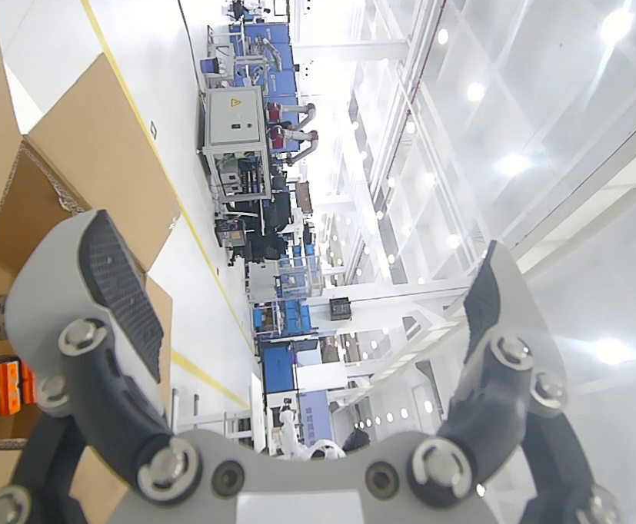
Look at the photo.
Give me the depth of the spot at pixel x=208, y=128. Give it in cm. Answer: about 449.6 cm
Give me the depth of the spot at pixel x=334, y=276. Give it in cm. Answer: about 753.3 cm
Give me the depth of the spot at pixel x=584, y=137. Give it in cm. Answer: about 341.8 cm
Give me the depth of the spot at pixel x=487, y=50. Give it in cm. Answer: about 442.8 cm
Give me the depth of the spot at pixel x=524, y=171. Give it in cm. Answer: about 425.7 cm
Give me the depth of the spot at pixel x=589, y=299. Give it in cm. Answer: about 362.7 cm
